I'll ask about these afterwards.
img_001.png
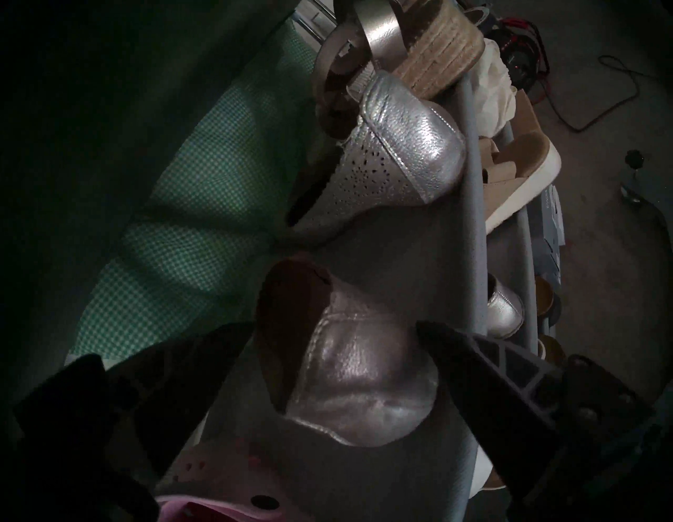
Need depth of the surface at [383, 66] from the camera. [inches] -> Roughly 7.0 in from the viewpoint.
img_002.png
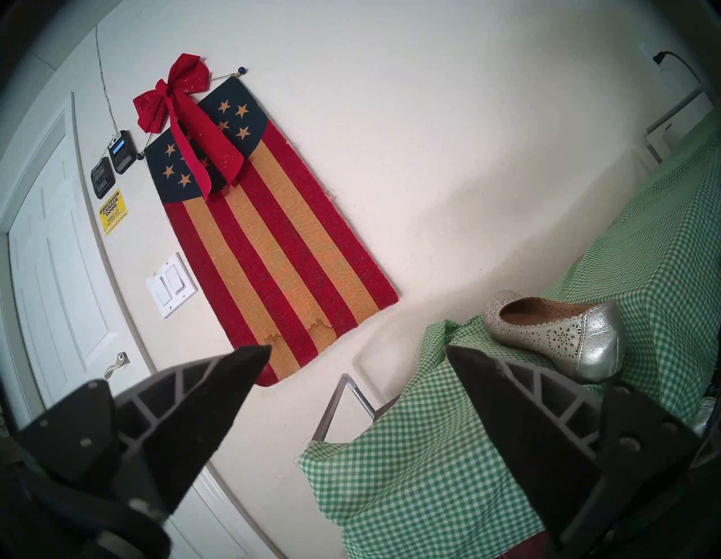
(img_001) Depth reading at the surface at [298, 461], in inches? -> Close to 6.4 in.
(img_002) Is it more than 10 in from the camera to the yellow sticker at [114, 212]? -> yes
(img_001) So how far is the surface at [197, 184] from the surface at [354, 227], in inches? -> About 7.9 in, straight-line.
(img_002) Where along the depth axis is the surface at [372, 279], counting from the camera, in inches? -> Its depth is about 20.9 in.
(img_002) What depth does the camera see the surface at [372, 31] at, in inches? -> Depth: 23.7 in.
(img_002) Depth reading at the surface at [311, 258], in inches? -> About 21.9 in from the camera.
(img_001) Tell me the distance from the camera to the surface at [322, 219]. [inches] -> Depth: 8.5 in.
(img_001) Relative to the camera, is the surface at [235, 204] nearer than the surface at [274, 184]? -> yes
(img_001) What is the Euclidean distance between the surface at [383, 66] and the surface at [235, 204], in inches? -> My estimate is 9.3 in.
